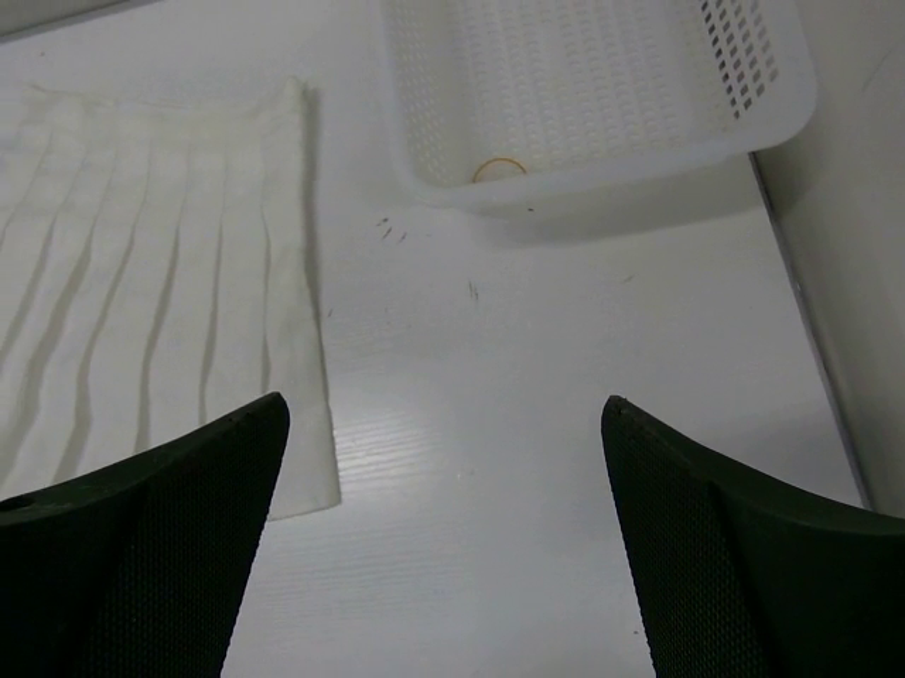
The left/right displacement of the basket near (591, 92) relative to the tool tip is 0.11 m right.
The fabric near (159, 310) sits 0.41 m from the gripper's fingertips.
The remaining forward travel before the fingers are even with the basket near (591, 92) is 0.36 m.
